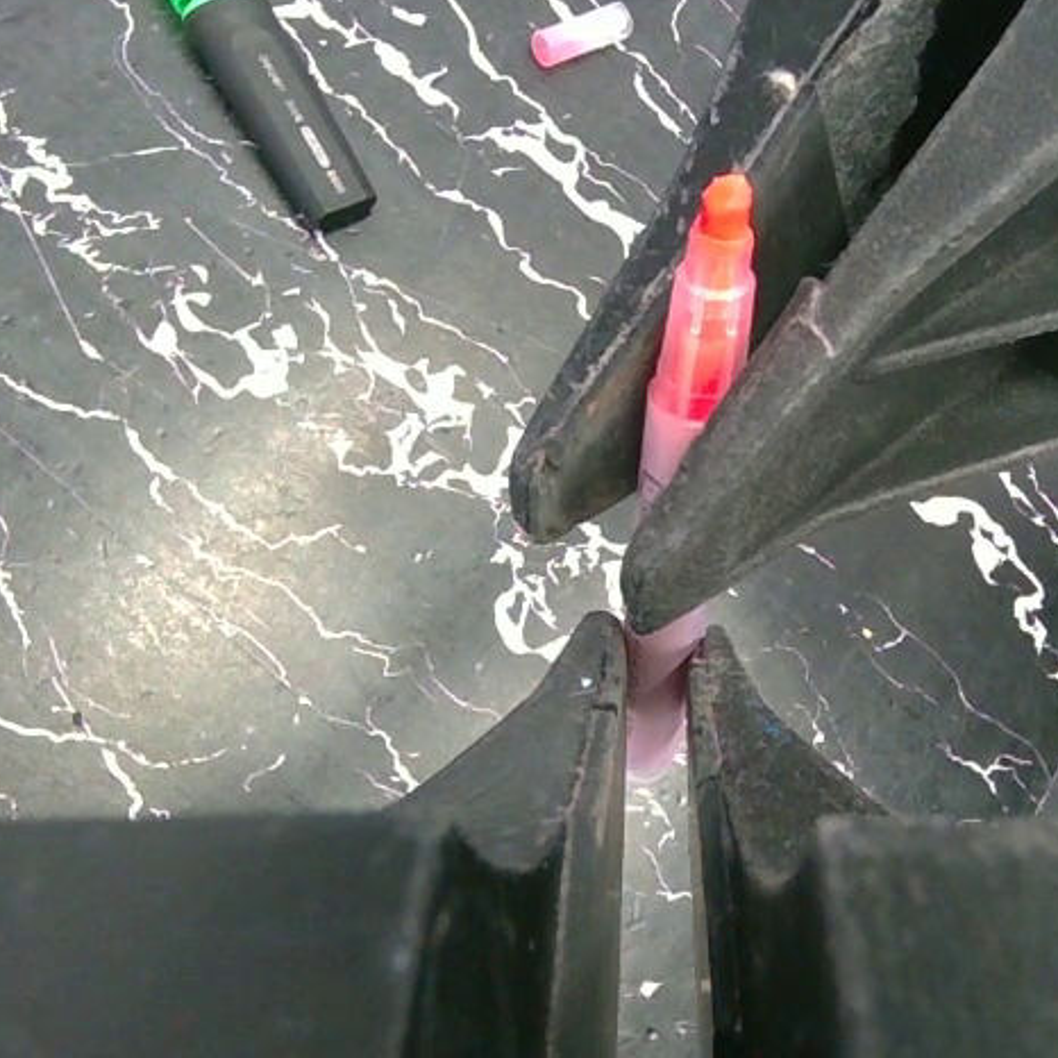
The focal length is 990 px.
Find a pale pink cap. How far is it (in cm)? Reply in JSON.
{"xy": [580, 32], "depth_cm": 36.5}
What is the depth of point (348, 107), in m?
0.33
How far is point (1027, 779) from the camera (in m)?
0.39
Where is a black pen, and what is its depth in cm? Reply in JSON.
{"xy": [273, 105], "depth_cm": 30.6}
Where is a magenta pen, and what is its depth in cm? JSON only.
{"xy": [709, 309], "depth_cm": 10.0}
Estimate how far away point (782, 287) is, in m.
0.12
